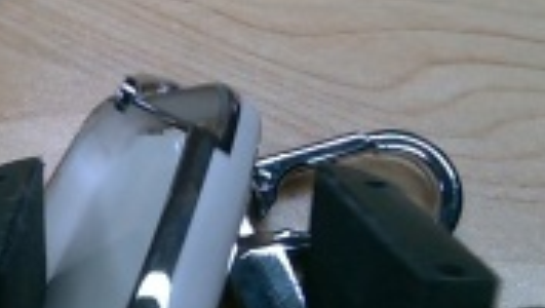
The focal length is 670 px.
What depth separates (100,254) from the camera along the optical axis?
3.13 inches

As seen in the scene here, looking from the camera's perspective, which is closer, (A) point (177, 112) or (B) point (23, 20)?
(A) point (177, 112)

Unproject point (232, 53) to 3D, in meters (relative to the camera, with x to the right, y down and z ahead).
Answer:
(-0.008, -0.019, 0.132)

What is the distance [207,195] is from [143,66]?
0.050m

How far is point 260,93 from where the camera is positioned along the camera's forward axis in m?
0.129

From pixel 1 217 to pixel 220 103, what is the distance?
3.9 cm

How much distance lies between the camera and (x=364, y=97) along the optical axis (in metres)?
0.131

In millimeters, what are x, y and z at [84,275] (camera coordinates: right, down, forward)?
(-23, 15, 79)

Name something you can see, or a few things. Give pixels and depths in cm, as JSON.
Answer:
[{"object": "metal carabiner clip", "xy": [377, 143], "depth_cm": 12.1}, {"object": "white key fob", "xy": [133, 272], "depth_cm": 8.2}]

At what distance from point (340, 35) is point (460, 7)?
2.4 centimetres

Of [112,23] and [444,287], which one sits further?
[112,23]

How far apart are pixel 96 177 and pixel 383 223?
0.122 feet

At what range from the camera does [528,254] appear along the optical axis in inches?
4.74

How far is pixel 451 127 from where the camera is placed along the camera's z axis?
0.427 ft

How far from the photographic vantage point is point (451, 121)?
0.131 meters

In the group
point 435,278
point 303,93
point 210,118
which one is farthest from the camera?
point 303,93

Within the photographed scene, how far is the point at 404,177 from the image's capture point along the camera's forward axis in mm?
123

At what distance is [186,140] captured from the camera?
0.093 metres
